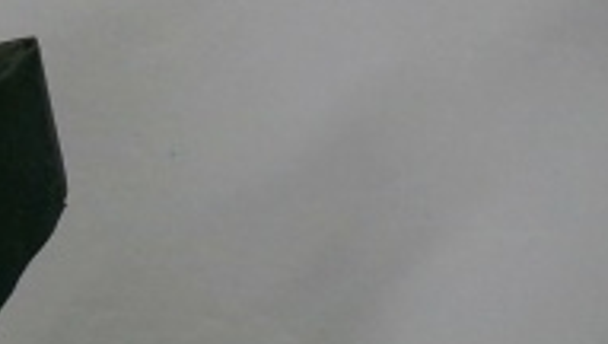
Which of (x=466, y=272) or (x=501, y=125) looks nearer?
(x=466, y=272)

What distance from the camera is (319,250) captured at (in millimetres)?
182

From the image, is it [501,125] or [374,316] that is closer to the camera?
[374,316]

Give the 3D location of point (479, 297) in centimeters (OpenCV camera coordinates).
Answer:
(4.6, 3.3, 18.1)

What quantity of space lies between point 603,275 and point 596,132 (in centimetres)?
4.6

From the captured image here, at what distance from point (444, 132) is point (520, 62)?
0.038 metres

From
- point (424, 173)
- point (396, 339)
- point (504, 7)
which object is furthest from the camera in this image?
point (504, 7)

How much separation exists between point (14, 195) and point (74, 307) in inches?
3.58

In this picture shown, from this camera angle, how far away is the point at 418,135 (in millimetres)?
199

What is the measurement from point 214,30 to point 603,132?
122 millimetres

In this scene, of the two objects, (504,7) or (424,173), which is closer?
(424,173)

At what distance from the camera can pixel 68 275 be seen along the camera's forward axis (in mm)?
172

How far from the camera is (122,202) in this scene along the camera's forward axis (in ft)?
0.596

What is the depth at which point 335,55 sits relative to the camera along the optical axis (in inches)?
8.17

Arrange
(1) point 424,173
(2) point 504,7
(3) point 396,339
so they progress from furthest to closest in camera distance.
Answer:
(2) point 504,7 > (1) point 424,173 > (3) point 396,339

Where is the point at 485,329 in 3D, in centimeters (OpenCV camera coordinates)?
(4.7, 4.0, 17.7)

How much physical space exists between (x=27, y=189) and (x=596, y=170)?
16.6 centimetres

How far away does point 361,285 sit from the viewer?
17.9 cm

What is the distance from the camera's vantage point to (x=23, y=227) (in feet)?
0.287

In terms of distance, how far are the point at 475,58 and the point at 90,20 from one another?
0.384 feet

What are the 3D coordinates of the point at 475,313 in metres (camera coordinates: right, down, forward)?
(0.045, 0.037, 0.179)

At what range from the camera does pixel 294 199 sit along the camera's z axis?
0.613 ft

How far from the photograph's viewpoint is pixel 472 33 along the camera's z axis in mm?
216
